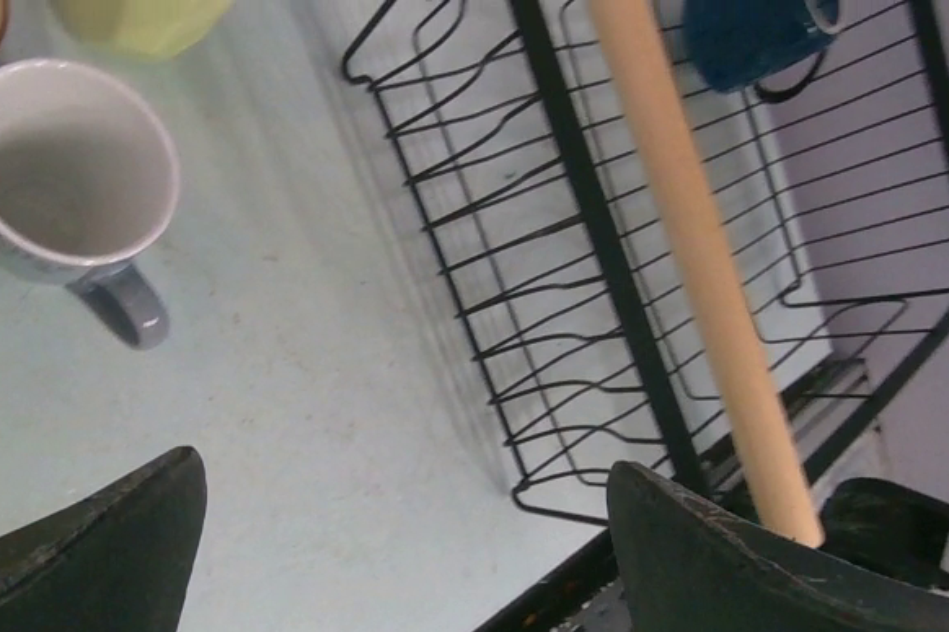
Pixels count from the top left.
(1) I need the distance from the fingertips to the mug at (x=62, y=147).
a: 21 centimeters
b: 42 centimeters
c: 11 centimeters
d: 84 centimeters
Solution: a
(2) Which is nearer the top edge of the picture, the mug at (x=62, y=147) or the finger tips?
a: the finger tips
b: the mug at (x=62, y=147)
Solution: b
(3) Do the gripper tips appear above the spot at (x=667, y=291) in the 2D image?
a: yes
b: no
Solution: b
